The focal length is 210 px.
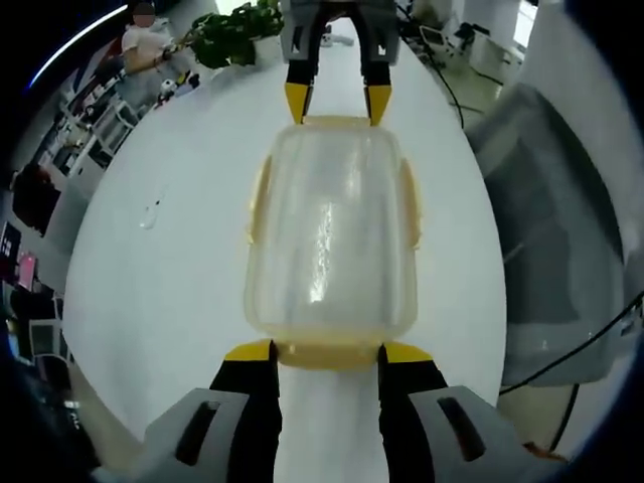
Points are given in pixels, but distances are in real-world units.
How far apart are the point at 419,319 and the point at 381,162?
0.171 metres

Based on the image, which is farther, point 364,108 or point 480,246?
point 364,108

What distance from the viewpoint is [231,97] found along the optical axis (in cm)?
44.2

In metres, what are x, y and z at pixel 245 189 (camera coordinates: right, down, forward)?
(-0.125, -0.081, 0.301)

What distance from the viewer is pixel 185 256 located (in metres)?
0.270

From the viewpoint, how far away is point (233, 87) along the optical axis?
1.553 feet

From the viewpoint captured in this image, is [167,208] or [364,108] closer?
[167,208]

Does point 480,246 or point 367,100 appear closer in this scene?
point 367,100

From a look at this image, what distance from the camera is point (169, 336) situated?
22.6cm

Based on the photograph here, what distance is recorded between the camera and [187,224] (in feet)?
0.955

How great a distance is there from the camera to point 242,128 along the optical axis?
0.367m

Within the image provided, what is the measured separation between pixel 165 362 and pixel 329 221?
0.314m

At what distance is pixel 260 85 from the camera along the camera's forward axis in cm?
44.7

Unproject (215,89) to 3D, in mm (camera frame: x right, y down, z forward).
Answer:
(-370, -508, 497)

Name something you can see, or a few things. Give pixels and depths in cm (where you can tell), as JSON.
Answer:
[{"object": "white desk", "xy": [171, 292], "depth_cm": 25.1}, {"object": "clear container", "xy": [330, 236]}]

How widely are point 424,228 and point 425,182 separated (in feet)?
0.248

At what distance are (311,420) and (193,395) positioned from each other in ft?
0.657

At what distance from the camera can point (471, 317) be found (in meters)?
0.203
